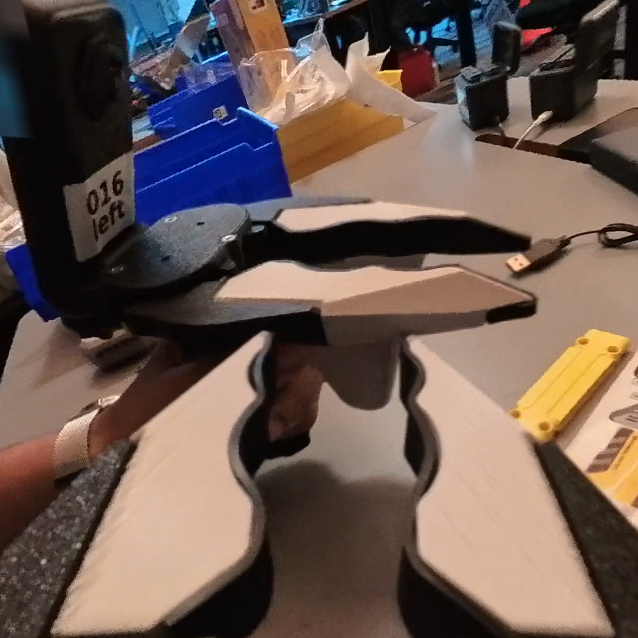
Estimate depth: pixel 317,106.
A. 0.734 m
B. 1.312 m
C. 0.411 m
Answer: A
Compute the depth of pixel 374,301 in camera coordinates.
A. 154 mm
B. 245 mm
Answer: A
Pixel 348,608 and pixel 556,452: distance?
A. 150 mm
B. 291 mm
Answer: A
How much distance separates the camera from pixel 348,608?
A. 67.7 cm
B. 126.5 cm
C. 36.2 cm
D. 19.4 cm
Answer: D
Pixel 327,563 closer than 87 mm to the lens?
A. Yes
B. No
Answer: B
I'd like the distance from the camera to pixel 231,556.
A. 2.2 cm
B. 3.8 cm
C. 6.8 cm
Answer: C
